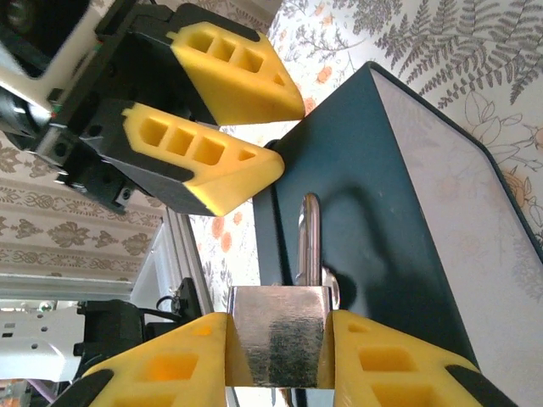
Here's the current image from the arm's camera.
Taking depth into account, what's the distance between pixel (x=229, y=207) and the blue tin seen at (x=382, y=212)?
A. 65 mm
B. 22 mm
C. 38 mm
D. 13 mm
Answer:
A.
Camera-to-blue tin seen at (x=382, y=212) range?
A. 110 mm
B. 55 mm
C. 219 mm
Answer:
A.
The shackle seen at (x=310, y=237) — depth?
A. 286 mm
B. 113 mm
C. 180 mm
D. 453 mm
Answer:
B.
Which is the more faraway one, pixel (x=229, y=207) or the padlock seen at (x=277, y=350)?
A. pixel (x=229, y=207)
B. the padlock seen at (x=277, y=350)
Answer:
A.
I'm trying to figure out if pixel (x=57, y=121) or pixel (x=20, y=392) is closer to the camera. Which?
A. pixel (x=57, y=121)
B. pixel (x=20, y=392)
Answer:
A.
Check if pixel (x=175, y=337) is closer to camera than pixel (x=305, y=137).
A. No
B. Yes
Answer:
B.
